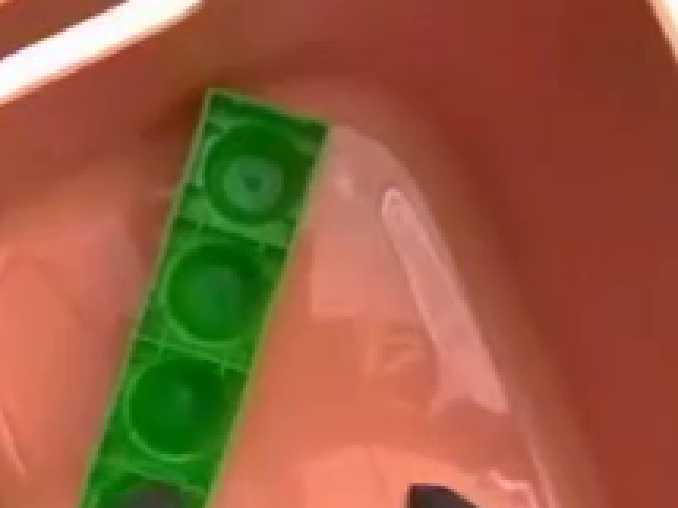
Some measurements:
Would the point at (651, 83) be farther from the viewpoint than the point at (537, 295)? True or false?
false
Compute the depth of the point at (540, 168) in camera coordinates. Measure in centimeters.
~25.6 cm
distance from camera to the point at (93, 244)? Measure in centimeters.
~28.7 cm
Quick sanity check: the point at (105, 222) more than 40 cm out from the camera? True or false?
false
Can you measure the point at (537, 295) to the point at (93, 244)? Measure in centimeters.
~12.4 cm
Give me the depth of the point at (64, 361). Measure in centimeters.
~28.6 cm
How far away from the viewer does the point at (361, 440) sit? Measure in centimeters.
~29.3 cm
